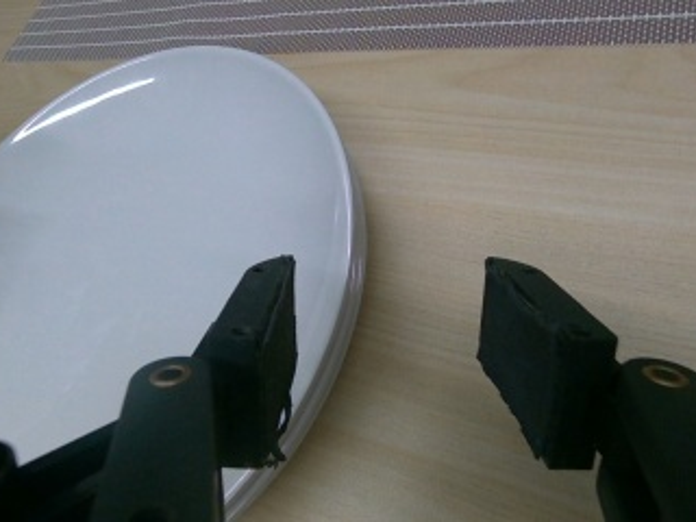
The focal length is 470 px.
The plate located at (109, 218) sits 20 centimetres from the camera.
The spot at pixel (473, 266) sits 15 centimetres from the camera.
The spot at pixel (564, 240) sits 14 centimetres from the camera.
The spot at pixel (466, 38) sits 19 centimetres from the camera.
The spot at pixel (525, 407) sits 8 centimetres from the camera.
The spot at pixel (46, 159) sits 22 centimetres from the camera.
